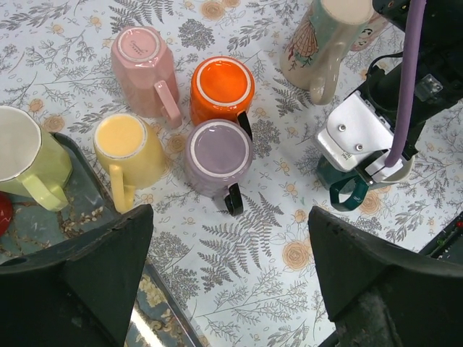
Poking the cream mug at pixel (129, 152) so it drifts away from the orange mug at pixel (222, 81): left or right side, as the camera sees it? right
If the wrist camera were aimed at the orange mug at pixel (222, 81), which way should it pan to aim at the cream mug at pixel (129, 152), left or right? left
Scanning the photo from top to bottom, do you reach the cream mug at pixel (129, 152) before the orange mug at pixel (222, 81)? no
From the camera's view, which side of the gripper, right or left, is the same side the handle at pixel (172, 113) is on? left
